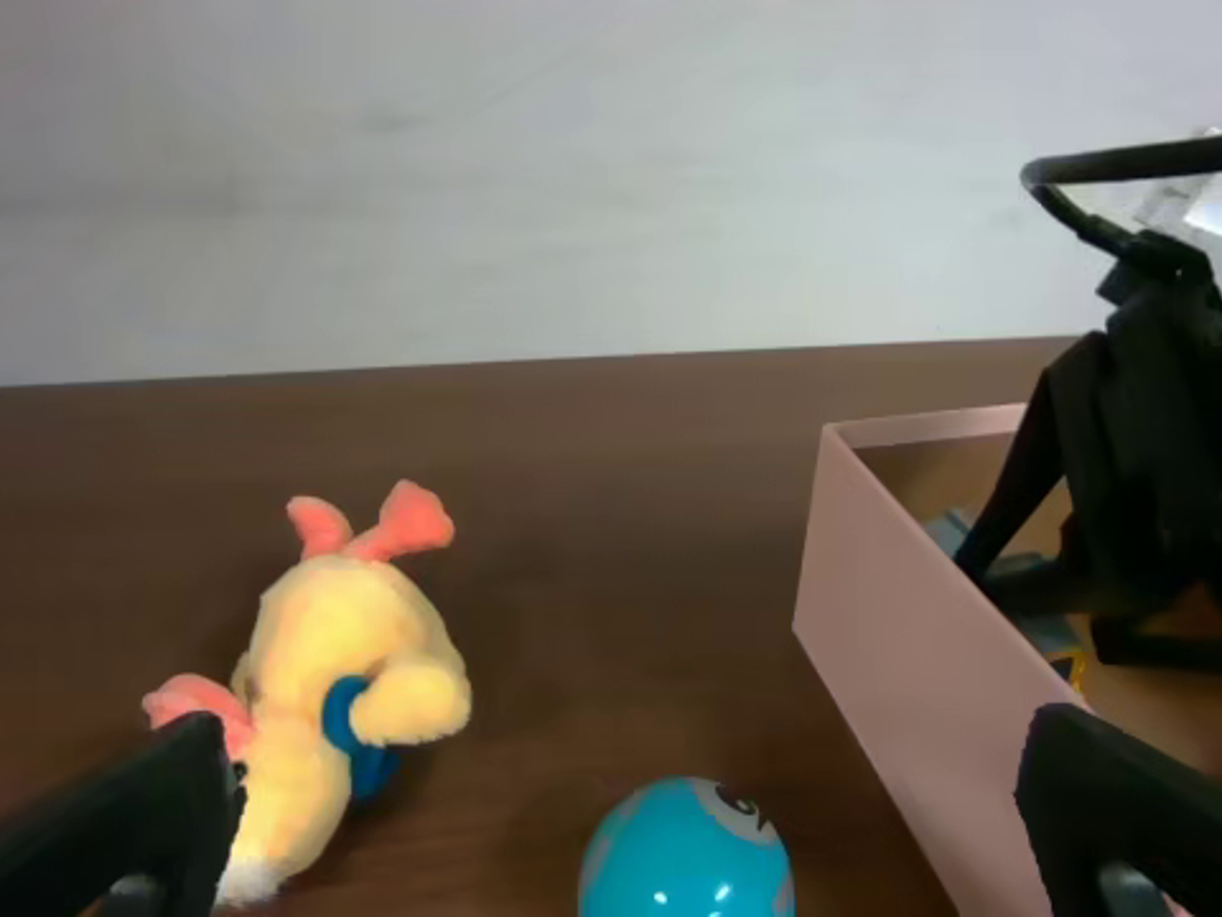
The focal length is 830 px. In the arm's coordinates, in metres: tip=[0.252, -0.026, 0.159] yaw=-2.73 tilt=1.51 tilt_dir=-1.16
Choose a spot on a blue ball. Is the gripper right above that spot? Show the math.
Blue ball: pixel (688, 854)
Where the gripper would land: below the picture
Gap right in the picture: about 0.016 m
Gap up in the picture: about 0.066 m
Picture right, in the arm's axes = (cos(yaw), sin(yaw)) = (cos(-2.73), sin(-2.73)) = (-0.916, -0.400)
Picture up, in the arm's axes = (-sin(yaw), cos(yaw)) = (0.400, -0.916)
Move = gap right * picture right + gap up * picture up = 0.016 * (-0.916, -0.400) + 0.066 * (0.400, -0.916) = (0.012, -0.067) m
New position = tip + move = (0.252, -0.026) + (0.012, -0.067) = (0.264, -0.093) m
Distance to move = sqrt(0.012^2 + (-0.067)^2) = 0.068 m
Lined up (within 0.02 m)? 0.068 >= 0.02, so no
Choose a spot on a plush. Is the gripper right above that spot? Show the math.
Plush: pixel (347, 689)
Where the gripper would land: below the picture
Gap right in the picture: about -0.090 m
Gap up in the picture: about 0.128 m
Picture right, in the arm's axes = (cos(yaw), sin(yaw)) = (cos(-2.73), sin(-2.73)) = (-0.916, -0.400)
Picture up, in the arm's axes = (-sin(yaw), cos(yaw)) = (0.400, -0.916)
Move = gap right * picture right + gap up * picture up = -0.090 * (-0.916, -0.400) + 0.128 * (0.400, -0.916) = (0.134, -0.081) m
New position = tip + move = (0.252, -0.026) + (0.134, -0.081) = (0.386, -0.107) m
Distance to move = sqrt(0.134^2 + (-0.081)^2) = 0.157 m
Lined up (within 0.02 m)? 0.157 >= 0.02, so no
